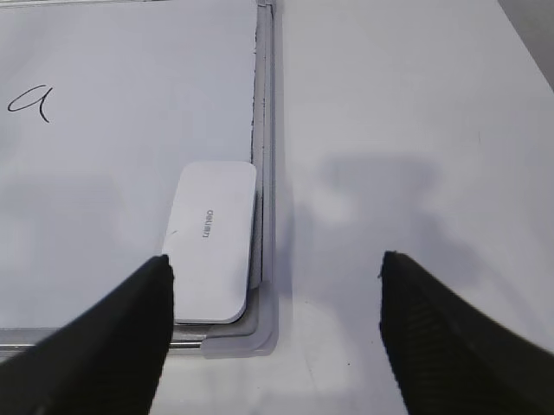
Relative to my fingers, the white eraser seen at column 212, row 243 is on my left.
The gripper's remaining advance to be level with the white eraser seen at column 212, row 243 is 16.1 centimeters.
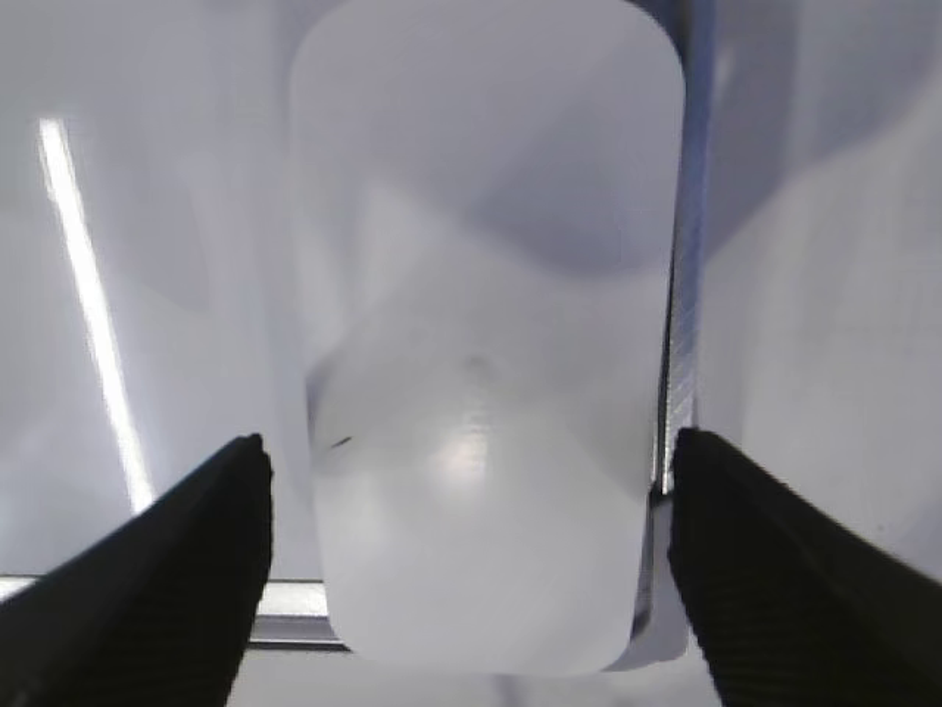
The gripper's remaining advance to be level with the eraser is 1.0 centimeters.
